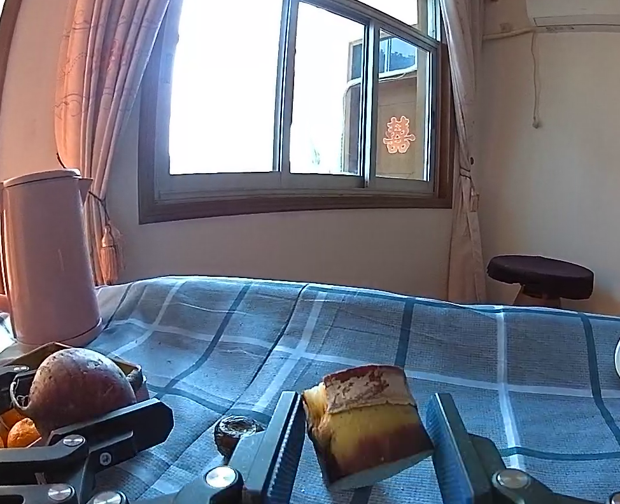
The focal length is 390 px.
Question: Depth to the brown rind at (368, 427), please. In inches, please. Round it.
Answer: Approx. 4 in

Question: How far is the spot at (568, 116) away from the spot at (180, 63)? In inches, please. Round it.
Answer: Approx. 84 in

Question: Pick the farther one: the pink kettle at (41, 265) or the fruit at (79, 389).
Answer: The pink kettle

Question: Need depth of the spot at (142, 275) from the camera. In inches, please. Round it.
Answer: Approx. 48 in

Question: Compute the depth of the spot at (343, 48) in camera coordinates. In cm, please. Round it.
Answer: Approx. 178 cm

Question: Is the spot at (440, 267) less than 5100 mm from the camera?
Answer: Yes

